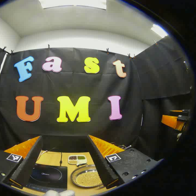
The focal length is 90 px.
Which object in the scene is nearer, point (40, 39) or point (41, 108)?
point (41, 108)

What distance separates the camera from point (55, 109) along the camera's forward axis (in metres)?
0.722

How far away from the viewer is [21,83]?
598 mm

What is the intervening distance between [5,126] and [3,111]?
0.189 m

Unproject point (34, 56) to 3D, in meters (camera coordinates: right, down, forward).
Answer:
(-0.644, -0.544, 0.671)

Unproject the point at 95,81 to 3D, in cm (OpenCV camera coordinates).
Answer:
(-1.8, -20.1, 90.9)

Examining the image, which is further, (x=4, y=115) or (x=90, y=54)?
(x=90, y=54)

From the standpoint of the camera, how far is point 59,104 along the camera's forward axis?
741 millimetres

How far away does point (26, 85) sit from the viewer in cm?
62.5

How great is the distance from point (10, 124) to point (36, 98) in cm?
45.5

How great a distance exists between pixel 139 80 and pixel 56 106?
112.7 centimetres

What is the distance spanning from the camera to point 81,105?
0.824 m

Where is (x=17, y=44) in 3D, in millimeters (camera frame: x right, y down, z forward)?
(-1155, -1061, 682)

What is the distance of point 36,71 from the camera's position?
0.672 metres

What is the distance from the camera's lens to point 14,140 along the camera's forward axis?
1.574ft

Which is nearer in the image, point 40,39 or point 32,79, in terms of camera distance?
point 32,79

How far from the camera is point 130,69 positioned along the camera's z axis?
111.2 cm

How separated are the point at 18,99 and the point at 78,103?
0.611m

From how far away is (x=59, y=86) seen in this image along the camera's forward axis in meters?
0.757

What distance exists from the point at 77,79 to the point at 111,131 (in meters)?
0.740

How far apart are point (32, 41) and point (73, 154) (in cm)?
176.3
